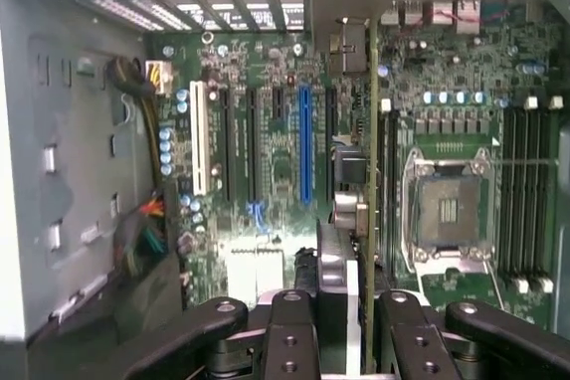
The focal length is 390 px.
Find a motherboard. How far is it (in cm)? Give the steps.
Location: (257, 115)
Edge pixels: (160, 148), (550, 163)
Size in the image = √((550 − 160)² + (163 − 148)²) = 390 px
Real size ≈ 31.1 cm
Depth = focal length × real size / size in the image = 390 × 31.1 / 390 = 31.1 cm
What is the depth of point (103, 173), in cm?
24.0
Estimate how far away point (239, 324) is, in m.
0.095
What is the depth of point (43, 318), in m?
0.181
